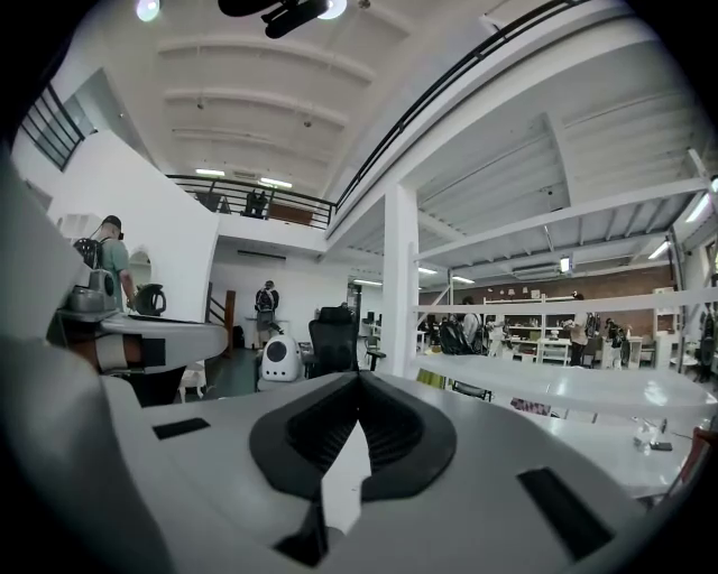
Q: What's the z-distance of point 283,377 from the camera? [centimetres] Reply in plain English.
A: In camera coordinates, point 283,377 has a depth of 119.2 centimetres.
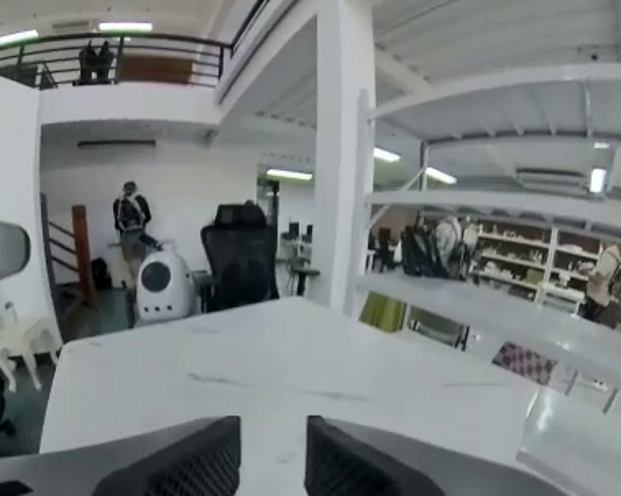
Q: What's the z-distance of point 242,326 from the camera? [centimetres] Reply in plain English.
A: In camera coordinates, point 242,326 has a depth of 55.3 centimetres.
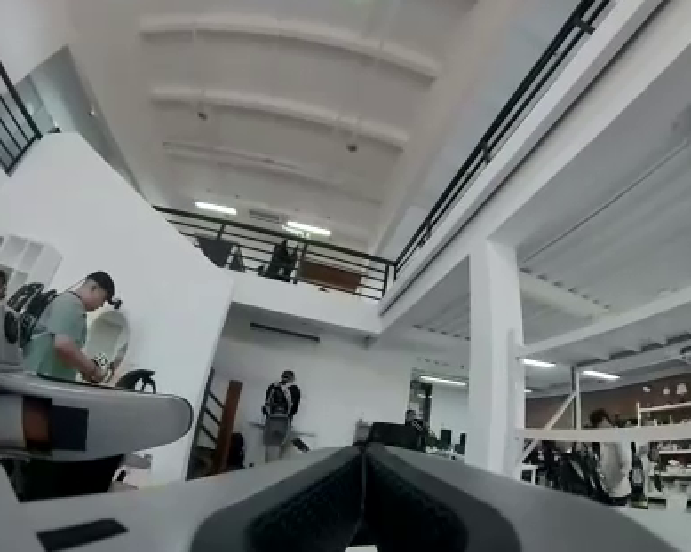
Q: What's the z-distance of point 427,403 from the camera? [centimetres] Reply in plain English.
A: In camera coordinates, point 427,403 has a depth of 543.0 centimetres.
